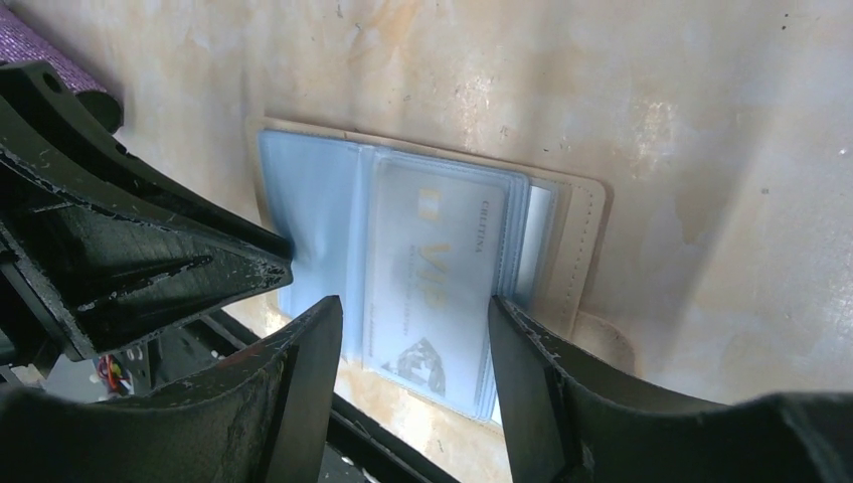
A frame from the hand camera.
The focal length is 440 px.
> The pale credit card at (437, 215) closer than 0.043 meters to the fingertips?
Yes.
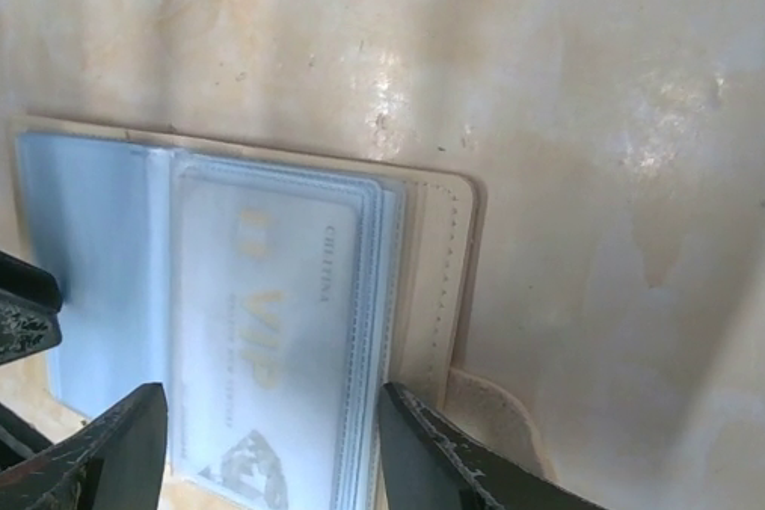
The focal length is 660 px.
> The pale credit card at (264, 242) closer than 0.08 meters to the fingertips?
Yes.
